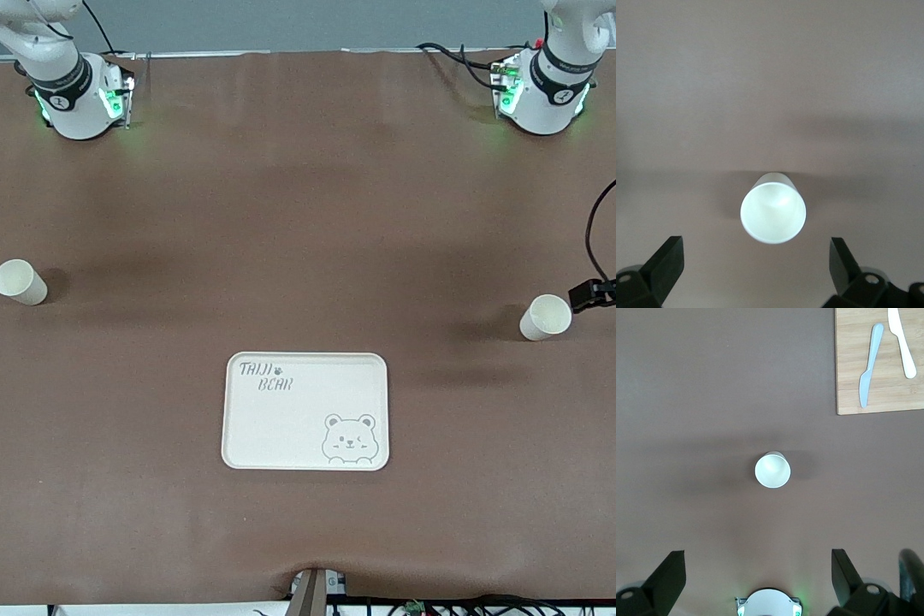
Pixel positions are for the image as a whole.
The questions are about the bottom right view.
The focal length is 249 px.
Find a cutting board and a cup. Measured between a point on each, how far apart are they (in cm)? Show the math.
Cutting board: at (906, 378), depth ≈ 54.6 cm
Cup: at (773, 469), depth ≈ 59.1 cm
Offset in the image plane ≈ 35.9 cm
Depth offset = 59.1 - 54.6 = 4.5 cm
Total distance = √(offset in the image plane² + depth offset²) = √(35.9² + 4.5²) = 36.2 cm
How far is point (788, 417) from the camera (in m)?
0.588
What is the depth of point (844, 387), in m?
0.556
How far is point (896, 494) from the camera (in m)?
0.626
